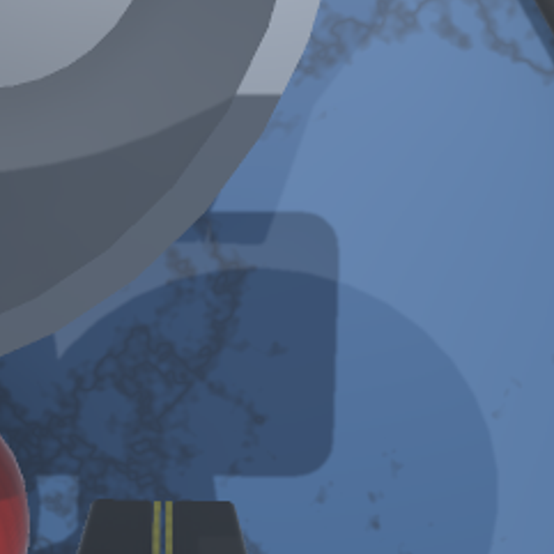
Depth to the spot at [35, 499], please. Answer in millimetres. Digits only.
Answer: 172
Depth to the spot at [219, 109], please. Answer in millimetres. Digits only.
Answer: 75
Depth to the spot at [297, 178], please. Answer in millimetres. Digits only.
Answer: 160
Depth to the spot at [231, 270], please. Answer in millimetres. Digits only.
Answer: 163
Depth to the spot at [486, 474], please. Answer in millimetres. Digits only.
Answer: 177
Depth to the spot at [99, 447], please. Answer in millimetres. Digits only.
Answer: 170
